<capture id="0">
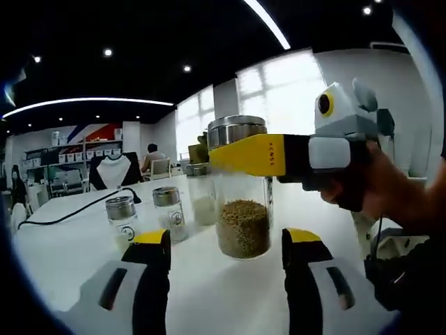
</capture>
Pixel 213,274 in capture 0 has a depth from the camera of 0.134 meters.
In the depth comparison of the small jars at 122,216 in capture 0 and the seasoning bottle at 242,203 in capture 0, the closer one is the seasoning bottle.
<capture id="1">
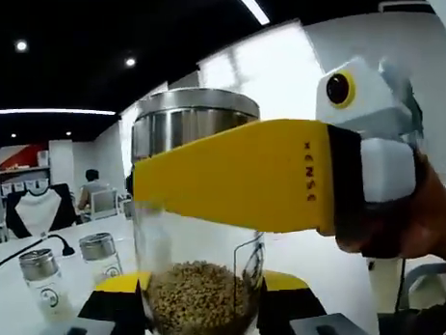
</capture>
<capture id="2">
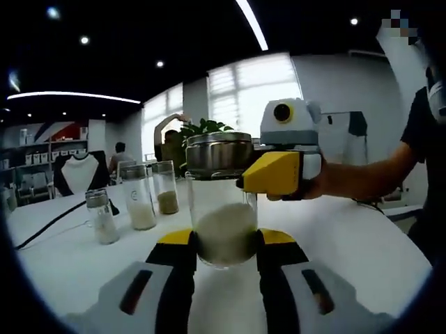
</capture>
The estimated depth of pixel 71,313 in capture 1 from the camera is 0.122 meters.
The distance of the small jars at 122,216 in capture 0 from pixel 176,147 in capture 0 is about 4.410 meters.
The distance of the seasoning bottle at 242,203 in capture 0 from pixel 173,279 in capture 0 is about 0.127 meters.
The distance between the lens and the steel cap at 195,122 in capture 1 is 0.066 meters.
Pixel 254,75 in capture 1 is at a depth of 2.478 meters.
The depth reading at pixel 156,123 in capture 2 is 3.383 meters.
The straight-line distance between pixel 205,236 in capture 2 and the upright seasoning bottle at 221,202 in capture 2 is 0.030 meters.
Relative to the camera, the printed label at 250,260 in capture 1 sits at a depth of 0.075 meters.
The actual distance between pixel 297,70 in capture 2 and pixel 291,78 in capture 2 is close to 0.191 meters.
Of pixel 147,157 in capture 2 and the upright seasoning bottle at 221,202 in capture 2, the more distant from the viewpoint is pixel 147,157 in capture 2.
